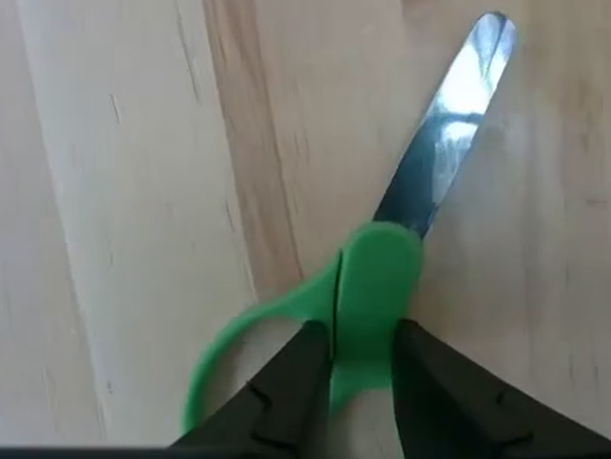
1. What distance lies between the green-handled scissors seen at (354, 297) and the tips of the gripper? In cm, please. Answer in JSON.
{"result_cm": 1.3}
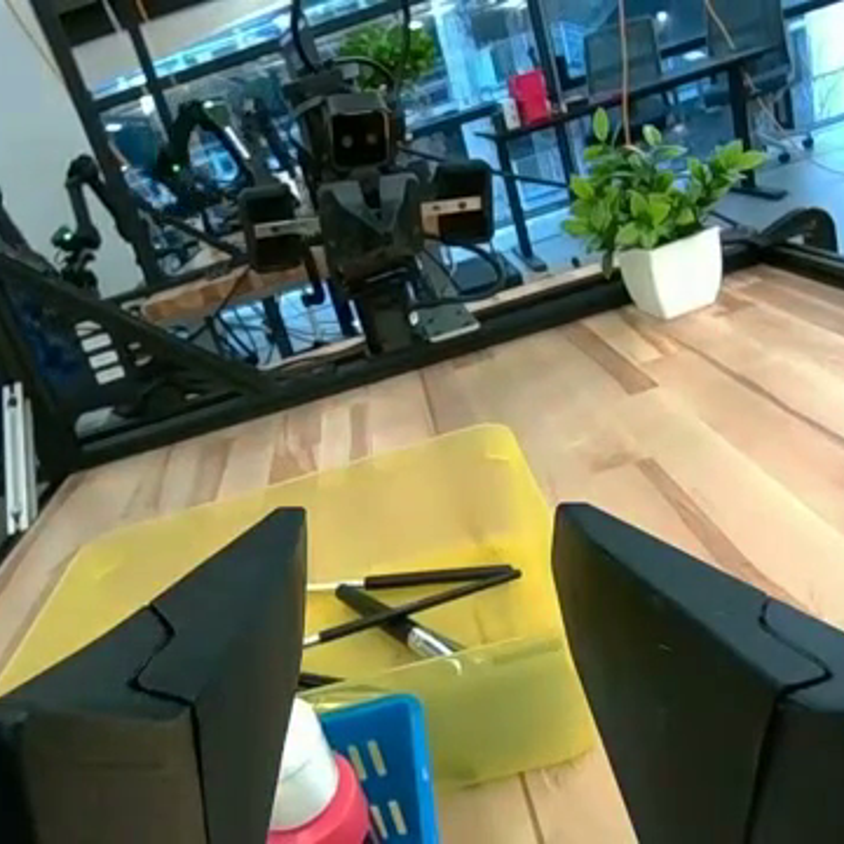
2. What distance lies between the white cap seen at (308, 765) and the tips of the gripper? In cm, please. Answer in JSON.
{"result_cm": 11.3}
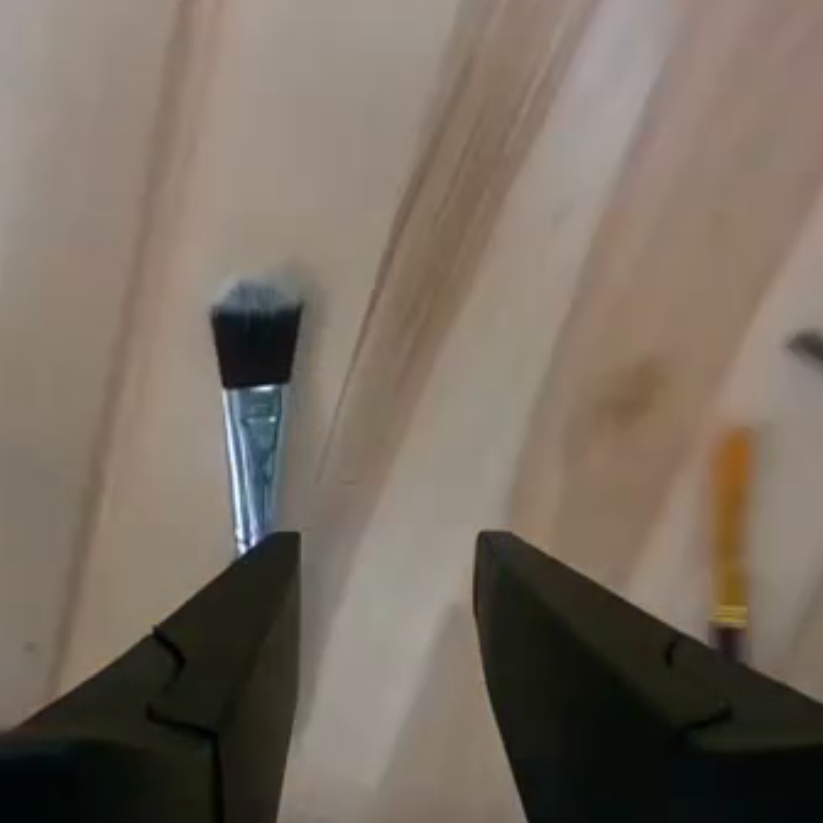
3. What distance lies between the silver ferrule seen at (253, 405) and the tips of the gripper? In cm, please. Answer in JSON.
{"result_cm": 9.0}
